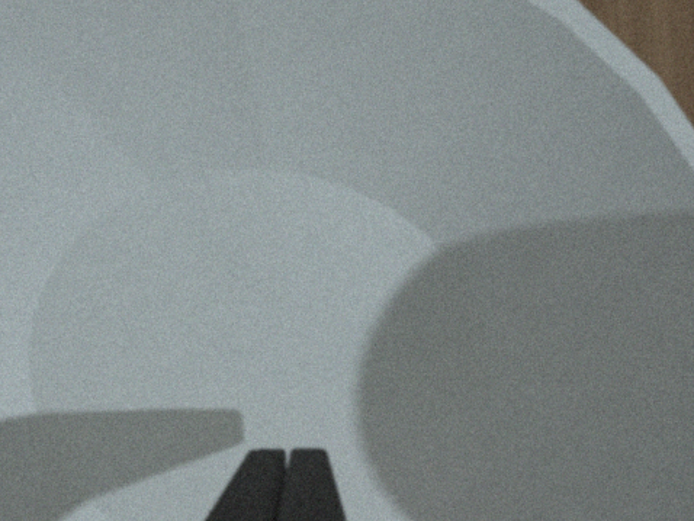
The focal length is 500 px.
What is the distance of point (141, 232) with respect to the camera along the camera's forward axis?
0.099 m

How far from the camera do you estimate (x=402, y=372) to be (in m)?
0.108

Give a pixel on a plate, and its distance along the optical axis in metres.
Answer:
(334, 261), 0.100 metres

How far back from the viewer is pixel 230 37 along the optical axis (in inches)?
3.04

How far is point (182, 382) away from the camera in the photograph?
110mm

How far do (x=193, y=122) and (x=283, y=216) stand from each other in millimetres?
23

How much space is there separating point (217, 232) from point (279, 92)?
1.20 inches

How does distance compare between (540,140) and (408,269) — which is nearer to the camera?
(540,140)

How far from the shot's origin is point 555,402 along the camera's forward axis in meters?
0.104

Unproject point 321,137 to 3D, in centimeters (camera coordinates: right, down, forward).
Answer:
(-0.5, -2.2, 8.9)

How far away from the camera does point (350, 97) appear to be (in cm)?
8.3

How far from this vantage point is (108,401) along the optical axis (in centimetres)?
11.2

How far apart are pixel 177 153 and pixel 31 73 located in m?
0.025

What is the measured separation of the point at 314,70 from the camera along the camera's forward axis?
0.264 ft

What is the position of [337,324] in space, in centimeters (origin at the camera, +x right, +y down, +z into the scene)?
(-0.2, 1.3, 10.5)

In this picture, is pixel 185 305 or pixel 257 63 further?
pixel 185 305

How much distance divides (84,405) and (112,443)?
1.1 centimetres
